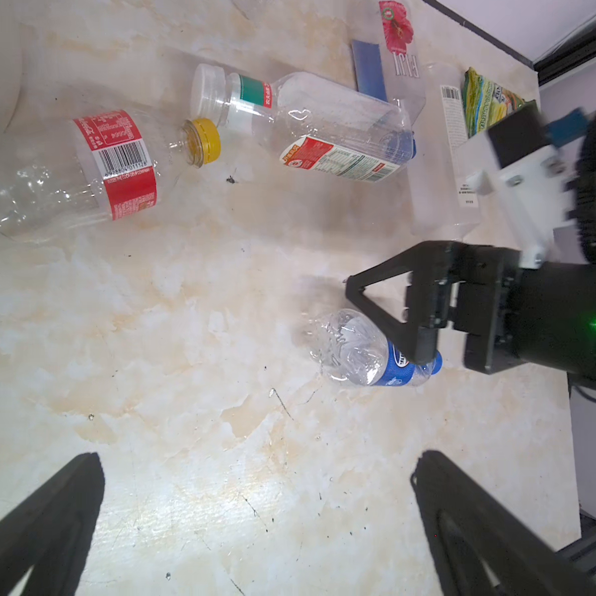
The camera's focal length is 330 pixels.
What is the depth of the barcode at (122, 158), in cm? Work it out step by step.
Actual size ≈ 2.8 cm
Endpoints: (100, 164), (146, 152)
Apparent size = √((146 - 100)² + (164 - 152)²) = 48 px
Depth = focal length · actual size / apparent size = 330 · 2.8 / 48 = 19.2 cm
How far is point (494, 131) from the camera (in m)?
0.205
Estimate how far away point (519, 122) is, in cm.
19.5
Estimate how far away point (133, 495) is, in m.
0.240
